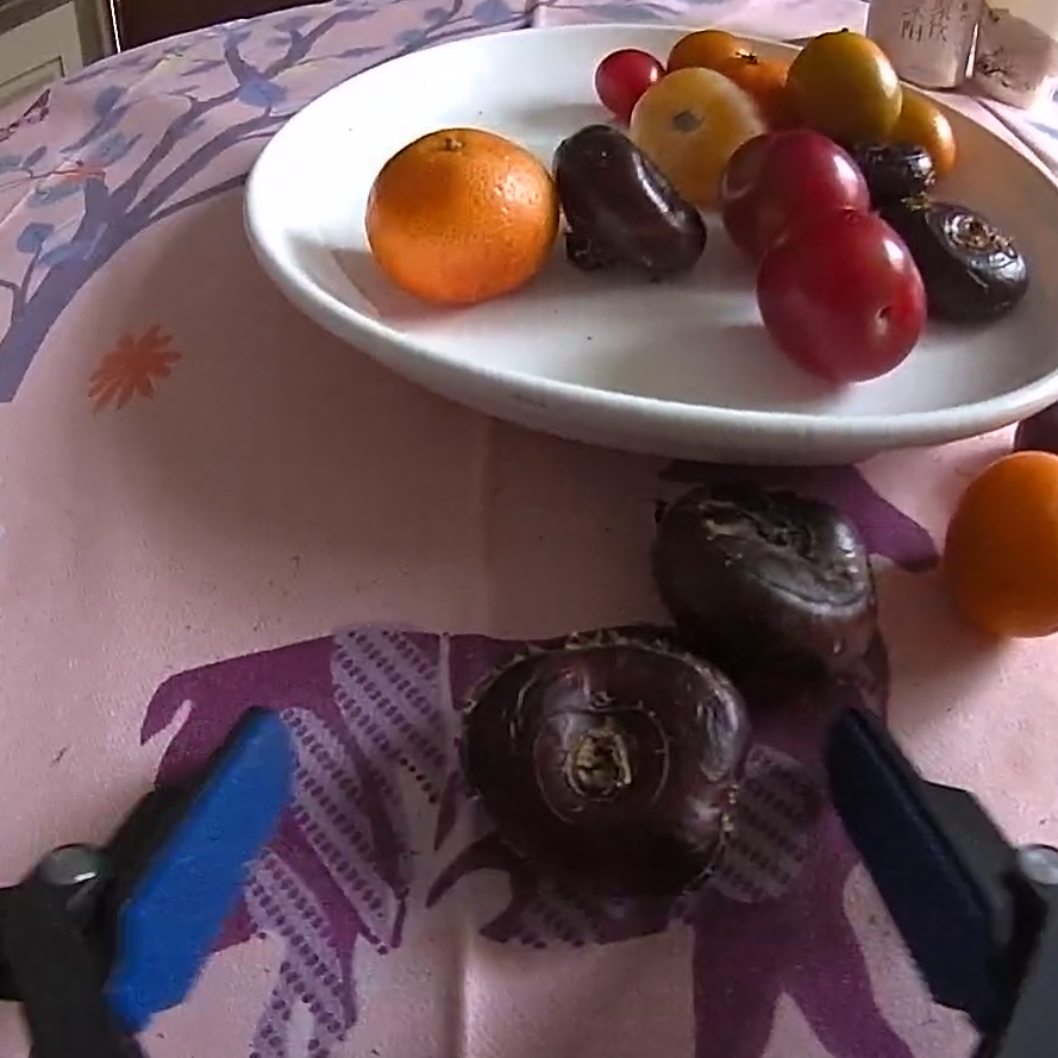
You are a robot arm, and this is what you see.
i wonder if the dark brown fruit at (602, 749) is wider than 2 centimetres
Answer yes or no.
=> Yes
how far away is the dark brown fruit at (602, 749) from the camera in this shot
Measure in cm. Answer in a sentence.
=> The distance from the camera to the dark brown fruit at (602, 749) is 9.7 centimetres.
